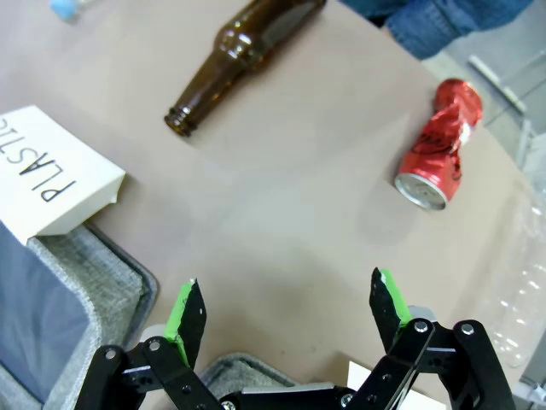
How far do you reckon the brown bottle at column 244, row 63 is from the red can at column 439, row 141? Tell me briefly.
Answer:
Around 17.7 centimeters.
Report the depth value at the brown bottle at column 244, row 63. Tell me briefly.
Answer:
Approximately 22.8 centimeters.
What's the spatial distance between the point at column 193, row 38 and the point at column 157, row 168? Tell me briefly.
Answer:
Roughly 13.3 centimeters.
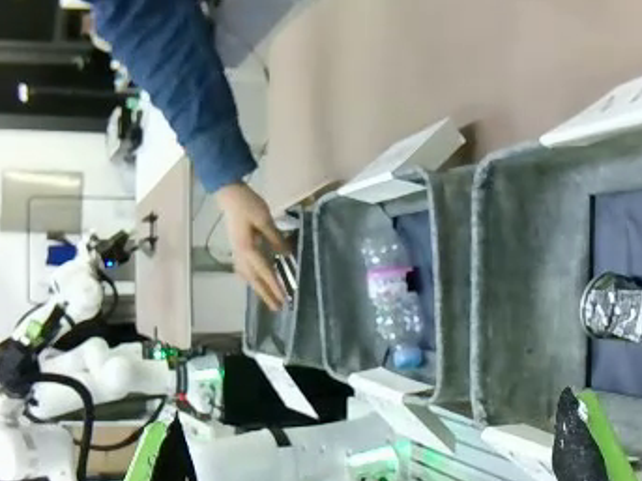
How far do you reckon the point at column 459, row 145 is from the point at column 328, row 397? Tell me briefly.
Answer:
Around 45.9 centimeters.
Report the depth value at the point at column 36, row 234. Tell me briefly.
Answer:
Approximately 574.2 centimeters.
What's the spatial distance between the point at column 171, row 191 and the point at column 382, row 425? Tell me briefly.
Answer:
Roughly 148.8 centimeters.
